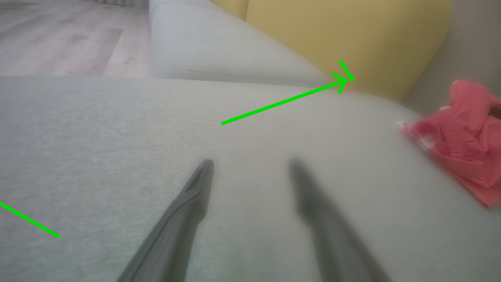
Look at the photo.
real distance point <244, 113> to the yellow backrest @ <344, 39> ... 24.8 inches
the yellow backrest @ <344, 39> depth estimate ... 25.6 inches
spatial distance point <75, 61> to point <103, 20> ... 44.9 inches
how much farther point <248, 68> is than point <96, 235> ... 16.1 inches
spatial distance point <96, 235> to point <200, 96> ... 7.5 inches
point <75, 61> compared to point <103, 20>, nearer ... point <75, 61>
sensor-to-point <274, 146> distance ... 7.7 inches
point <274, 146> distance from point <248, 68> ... 15.0 inches
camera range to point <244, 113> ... 9.3 inches
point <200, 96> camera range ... 9.9 inches
